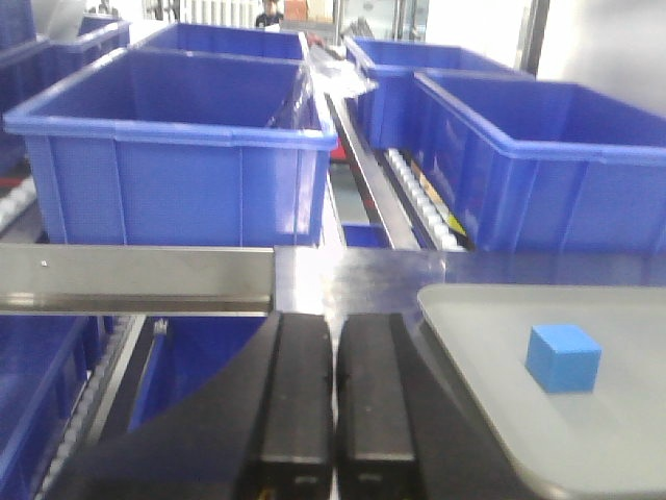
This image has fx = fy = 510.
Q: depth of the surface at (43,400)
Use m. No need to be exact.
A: approximately 0.93 m
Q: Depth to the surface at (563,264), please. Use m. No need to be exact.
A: approximately 0.62 m
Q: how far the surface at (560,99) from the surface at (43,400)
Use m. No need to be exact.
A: approximately 1.13 m
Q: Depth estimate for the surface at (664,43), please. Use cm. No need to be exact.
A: approximately 99 cm
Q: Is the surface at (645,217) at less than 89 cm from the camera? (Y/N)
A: Y
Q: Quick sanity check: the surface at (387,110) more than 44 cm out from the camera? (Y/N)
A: Y
